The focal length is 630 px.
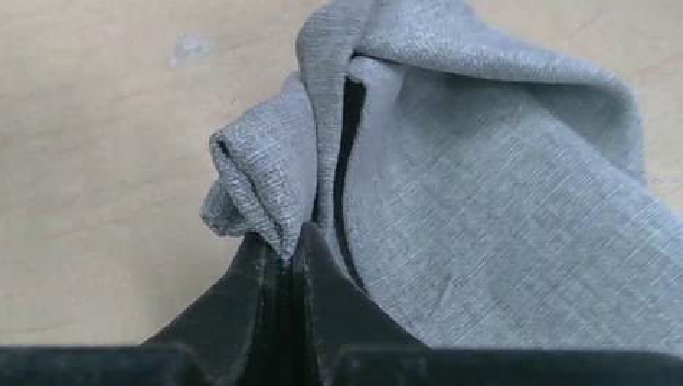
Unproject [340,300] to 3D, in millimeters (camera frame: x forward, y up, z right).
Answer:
(96, -16, 0)

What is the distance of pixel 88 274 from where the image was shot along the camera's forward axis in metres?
0.19

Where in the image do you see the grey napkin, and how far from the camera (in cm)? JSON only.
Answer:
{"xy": [519, 189], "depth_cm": 17.7}

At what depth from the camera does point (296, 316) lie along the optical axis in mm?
92

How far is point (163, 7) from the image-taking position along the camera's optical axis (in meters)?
0.25

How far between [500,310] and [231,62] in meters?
0.13

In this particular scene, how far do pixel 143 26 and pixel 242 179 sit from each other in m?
0.15

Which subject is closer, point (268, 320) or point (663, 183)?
point (268, 320)

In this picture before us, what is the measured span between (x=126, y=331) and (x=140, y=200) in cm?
4.5

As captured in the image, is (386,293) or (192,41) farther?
(192,41)

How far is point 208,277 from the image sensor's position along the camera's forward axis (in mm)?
191

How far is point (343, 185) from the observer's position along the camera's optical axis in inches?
6.70

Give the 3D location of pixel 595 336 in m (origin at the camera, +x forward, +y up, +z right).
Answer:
(0.159, -0.035, 0.062)

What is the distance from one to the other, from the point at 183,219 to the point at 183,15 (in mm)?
96

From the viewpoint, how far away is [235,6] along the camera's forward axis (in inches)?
9.89

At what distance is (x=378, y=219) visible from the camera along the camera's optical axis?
0.18 m

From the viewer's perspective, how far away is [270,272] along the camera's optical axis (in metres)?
0.11

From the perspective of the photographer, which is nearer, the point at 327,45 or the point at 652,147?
the point at 327,45
